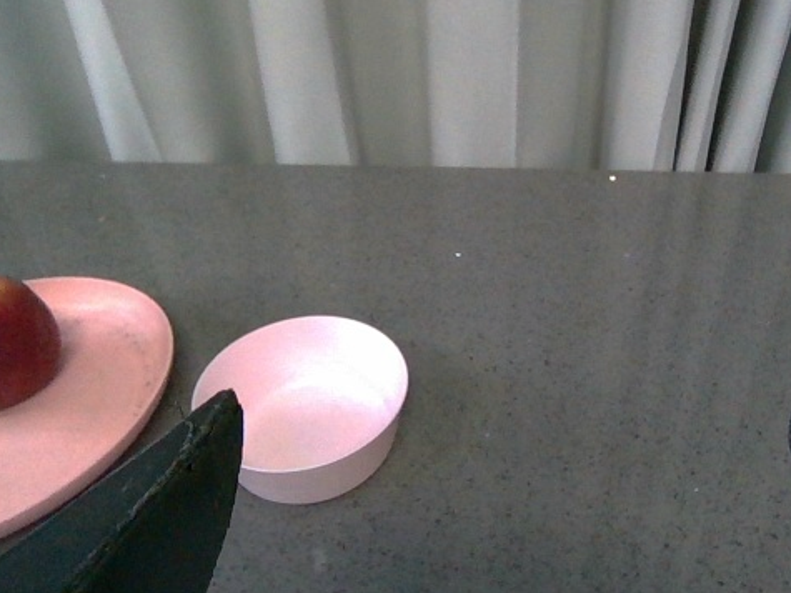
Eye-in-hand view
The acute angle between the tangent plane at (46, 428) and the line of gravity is 89 deg.
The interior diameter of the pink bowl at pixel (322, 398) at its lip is 114mm.
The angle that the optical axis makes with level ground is 35 deg.
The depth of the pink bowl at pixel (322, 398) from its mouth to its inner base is 39mm.
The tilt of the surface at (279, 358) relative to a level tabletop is 70 deg.
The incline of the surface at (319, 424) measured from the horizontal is 1 deg.
